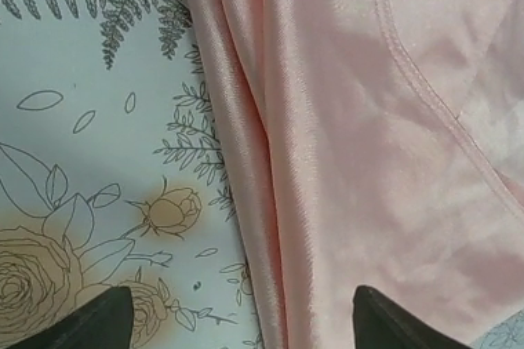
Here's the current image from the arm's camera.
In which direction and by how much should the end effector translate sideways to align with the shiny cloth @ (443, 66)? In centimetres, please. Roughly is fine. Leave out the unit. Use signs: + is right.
8
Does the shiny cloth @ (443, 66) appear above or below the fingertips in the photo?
above
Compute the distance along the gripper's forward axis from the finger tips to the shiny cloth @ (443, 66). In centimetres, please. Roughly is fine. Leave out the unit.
12
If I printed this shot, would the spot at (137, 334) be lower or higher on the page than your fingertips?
lower
